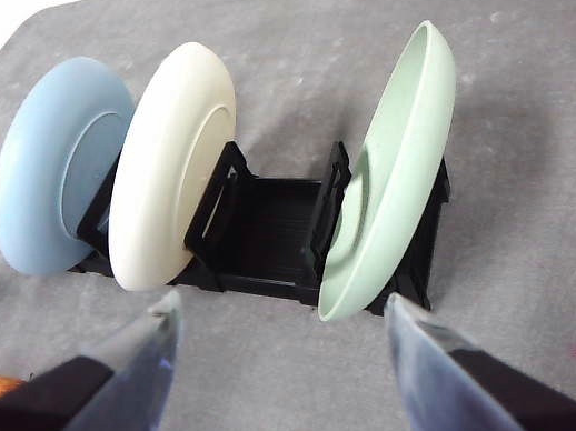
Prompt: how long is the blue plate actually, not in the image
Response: 19.3 cm.

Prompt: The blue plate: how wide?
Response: Looks like 9.2 cm.

